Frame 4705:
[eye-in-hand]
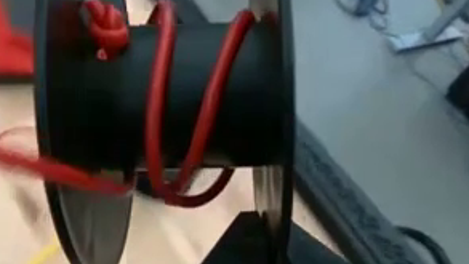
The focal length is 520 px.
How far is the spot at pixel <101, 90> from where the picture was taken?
0.11 m
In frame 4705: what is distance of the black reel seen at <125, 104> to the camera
0.11 m
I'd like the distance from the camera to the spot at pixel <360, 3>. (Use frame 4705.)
2.66 m
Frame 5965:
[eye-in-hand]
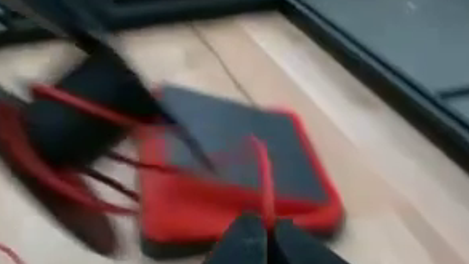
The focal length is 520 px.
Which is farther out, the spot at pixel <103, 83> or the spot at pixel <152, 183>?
The spot at pixel <152, 183>
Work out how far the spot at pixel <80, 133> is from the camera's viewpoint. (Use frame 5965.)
0.13 m
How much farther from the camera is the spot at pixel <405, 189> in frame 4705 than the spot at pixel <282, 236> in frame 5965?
1.79 m
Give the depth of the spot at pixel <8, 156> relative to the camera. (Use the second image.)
0.12 m
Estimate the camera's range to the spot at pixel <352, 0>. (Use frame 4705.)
2.64 m
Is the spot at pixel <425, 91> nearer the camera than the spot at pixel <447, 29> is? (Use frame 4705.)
Yes
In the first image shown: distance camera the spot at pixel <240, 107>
0.10 m
